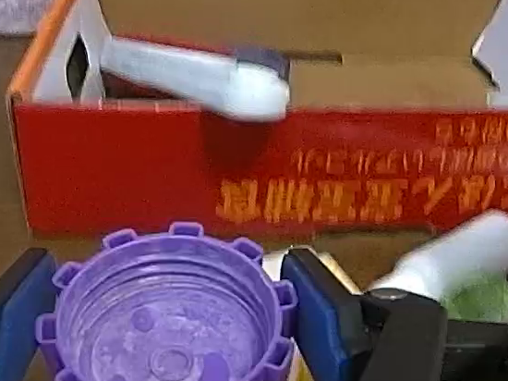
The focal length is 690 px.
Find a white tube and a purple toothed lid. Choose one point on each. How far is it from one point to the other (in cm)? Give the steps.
White tube: at (201, 74), depth ~ 27.4 cm
Purple toothed lid: at (169, 352), depth ~ 13.2 cm
Gap across the image ~ 6.1 cm
Depth gap = 27.4 - 13.2 = 14.2 cm
Straight-line distance = sqrt(gap across the image**2 + depth gap**2) = sqrt(6.1**2 + 14.2**2) = 15.5 cm
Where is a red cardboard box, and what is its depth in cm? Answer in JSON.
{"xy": [359, 162], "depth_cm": 28.4}
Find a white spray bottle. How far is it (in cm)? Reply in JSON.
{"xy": [452, 254], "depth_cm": 25.2}
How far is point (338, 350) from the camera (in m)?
0.10
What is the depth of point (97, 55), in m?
0.44
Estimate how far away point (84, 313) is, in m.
0.14
